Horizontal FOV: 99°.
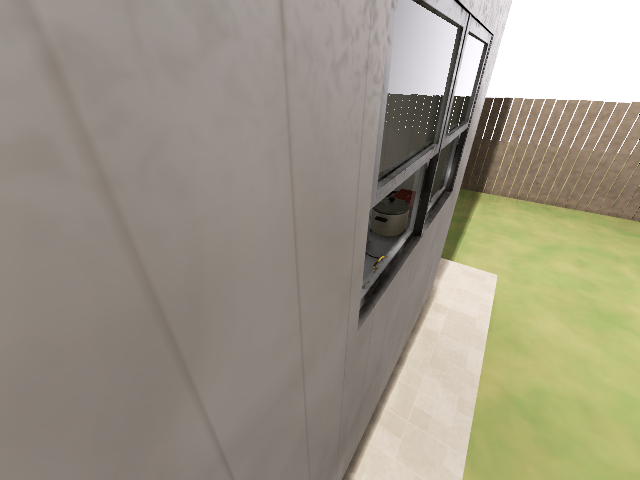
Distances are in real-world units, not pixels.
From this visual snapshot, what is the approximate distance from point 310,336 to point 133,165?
1.471 ft

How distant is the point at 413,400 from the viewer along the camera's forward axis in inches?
70.32

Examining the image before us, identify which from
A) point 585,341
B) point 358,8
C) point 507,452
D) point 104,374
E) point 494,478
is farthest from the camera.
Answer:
point 585,341

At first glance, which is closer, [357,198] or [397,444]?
[357,198]

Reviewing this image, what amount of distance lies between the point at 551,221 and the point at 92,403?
5.98m

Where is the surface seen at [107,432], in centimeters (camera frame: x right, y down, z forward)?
(-18.8, 17.0, 24.0)

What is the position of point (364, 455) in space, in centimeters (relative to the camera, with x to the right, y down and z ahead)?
(25.0, 121.3, 153.0)

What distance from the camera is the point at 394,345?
64.70 inches

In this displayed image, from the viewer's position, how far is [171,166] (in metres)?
0.22

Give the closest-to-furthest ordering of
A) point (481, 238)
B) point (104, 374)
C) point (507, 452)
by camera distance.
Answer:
point (104, 374)
point (507, 452)
point (481, 238)

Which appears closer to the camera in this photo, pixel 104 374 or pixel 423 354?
pixel 104 374

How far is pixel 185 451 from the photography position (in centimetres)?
33.4

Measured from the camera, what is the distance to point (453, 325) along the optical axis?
7.599 feet

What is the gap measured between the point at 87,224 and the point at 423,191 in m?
1.24

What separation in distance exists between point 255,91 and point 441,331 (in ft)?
8.01

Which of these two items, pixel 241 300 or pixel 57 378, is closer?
pixel 57 378

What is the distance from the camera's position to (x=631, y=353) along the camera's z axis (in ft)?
7.94

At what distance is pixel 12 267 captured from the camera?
159 mm

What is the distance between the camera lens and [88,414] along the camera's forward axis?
22.1 centimetres

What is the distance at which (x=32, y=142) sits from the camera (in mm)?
152

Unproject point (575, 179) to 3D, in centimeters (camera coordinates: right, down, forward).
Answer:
(448.8, -106.3, 477.4)

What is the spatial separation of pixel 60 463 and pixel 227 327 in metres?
0.17

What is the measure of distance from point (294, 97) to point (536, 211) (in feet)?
19.88
